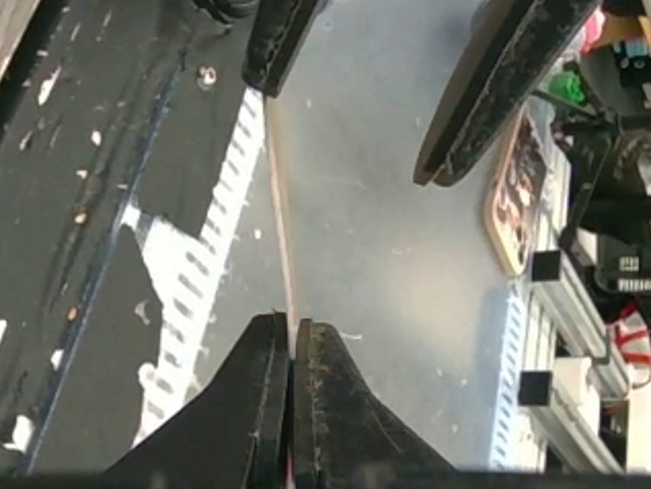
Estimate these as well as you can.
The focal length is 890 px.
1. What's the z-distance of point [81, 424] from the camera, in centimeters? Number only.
31.8
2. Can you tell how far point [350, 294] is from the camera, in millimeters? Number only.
500
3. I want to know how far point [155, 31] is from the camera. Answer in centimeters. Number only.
37.5
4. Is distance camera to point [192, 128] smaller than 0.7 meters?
yes
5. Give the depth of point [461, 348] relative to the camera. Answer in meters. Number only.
0.628
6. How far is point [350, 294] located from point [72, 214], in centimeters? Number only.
20.7
